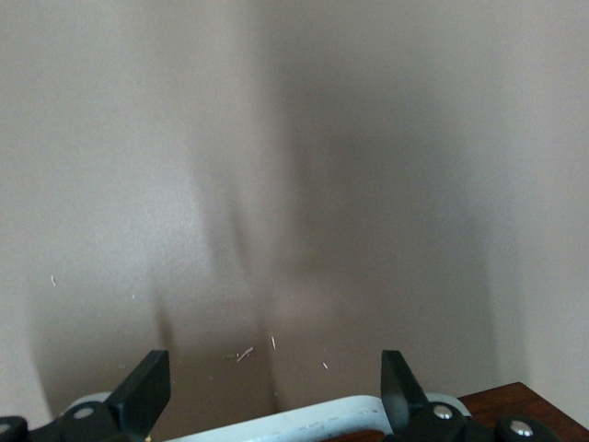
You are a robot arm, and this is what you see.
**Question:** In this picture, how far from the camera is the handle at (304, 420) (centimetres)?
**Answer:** 14.3 centimeters

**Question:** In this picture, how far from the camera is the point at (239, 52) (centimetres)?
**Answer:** 25.5 centimeters

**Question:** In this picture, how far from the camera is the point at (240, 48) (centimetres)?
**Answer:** 25.4 centimeters

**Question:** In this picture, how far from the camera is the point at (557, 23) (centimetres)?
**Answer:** 28.2 centimeters

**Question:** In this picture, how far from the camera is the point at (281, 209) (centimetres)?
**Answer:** 27.1 centimeters

